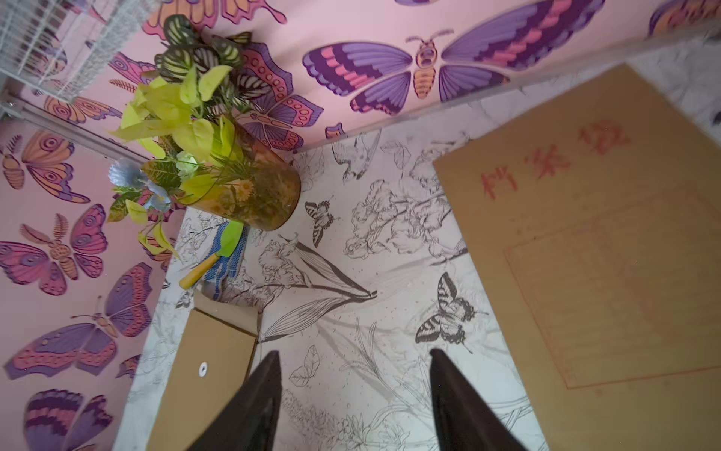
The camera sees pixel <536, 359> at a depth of 26 cm.
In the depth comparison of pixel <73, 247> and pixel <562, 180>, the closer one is pixel <562, 180>.
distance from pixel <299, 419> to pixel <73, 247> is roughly 69 cm
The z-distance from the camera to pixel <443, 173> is 37 cm.
